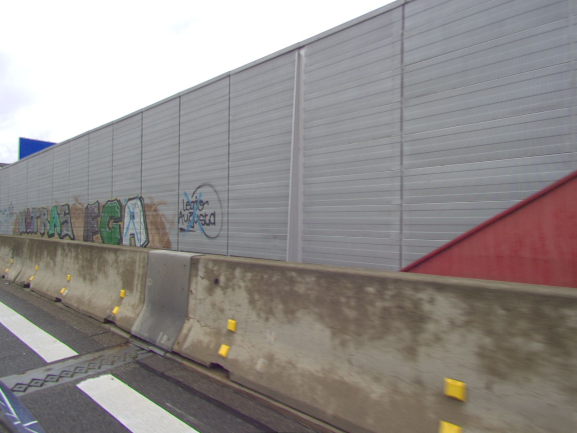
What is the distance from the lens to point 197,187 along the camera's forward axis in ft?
28.5

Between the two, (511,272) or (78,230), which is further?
(78,230)

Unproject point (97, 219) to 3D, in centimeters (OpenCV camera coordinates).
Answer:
(-668, 12, 1250)

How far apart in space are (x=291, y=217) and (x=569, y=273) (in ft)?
15.1

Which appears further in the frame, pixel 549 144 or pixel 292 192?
pixel 292 192

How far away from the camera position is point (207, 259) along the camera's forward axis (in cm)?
841

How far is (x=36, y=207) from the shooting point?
56.9ft

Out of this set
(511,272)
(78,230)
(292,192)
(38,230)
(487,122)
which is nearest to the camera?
(511,272)

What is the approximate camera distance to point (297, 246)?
257 inches

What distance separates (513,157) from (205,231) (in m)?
6.24

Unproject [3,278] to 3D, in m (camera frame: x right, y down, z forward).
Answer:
(-6.89, 1.47, 8.65)

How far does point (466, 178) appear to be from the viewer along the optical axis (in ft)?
15.5

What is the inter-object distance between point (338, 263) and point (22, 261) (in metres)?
7.18

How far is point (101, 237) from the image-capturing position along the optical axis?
40.1 feet

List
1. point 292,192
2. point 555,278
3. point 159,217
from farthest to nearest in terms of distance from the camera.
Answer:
point 159,217 > point 292,192 > point 555,278

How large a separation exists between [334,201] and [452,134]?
6.79 feet

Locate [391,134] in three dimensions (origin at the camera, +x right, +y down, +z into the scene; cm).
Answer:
(156, -120, 546)

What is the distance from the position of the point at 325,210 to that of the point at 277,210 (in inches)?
45.3

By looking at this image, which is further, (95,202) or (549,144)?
(95,202)

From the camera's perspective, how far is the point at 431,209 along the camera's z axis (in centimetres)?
502

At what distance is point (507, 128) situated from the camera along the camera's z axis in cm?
441

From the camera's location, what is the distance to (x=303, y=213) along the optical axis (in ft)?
21.5

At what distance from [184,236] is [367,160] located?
5180 millimetres
